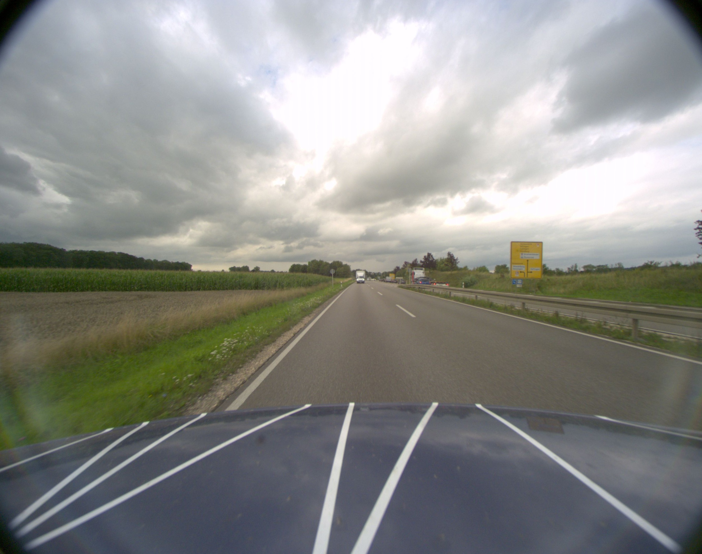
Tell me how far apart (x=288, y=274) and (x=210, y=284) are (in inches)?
483

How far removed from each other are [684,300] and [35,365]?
32.2m

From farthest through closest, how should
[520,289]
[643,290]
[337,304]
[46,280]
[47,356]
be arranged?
[520,289], [46,280], [643,290], [337,304], [47,356]

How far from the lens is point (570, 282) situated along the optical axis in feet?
91.5

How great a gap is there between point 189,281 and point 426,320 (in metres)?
25.0

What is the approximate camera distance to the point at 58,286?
22.9 m

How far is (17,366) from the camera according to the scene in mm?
4169

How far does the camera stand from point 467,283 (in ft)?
138

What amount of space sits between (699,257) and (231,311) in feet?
122

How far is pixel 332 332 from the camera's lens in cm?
754

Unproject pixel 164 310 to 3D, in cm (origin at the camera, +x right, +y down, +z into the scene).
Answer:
(-780, 130, 1022)

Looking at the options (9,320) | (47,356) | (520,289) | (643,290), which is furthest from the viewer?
(520,289)

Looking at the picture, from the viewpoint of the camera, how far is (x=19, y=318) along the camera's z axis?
845 centimetres

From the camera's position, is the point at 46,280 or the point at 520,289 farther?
the point at 520,289

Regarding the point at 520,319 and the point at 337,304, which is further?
the point at 337,304

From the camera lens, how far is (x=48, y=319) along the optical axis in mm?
8172

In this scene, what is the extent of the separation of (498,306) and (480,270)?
46198 millimetres

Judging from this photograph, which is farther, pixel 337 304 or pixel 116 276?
pixel 116 276

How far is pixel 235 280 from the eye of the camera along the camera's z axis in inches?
1031

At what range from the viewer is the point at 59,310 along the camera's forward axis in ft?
36.0

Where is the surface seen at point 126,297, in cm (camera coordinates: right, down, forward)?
(-1642, 127, 1792)

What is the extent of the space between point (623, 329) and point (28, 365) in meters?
14.5

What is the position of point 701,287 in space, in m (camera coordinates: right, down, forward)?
(24.98, 0.56, 17.63)
